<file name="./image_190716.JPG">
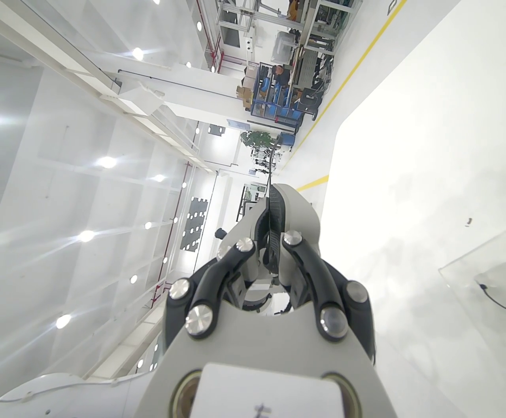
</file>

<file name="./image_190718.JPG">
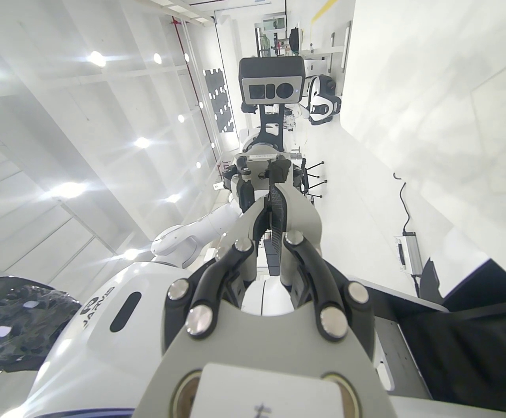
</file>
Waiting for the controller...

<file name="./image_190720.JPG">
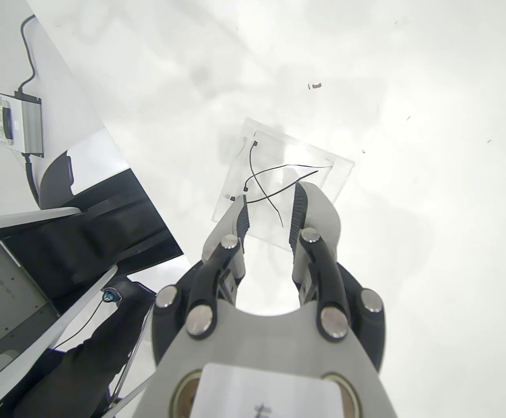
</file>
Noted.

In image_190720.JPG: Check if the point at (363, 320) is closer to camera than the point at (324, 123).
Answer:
Yes
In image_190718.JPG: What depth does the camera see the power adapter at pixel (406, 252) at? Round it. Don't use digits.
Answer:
Four feet
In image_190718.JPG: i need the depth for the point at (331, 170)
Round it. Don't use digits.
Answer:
Ten feet
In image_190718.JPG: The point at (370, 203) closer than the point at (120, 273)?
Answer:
No
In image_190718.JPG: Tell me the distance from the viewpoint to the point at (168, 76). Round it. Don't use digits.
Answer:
Eighteen feet
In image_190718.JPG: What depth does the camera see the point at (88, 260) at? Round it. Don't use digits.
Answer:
Eleven feet
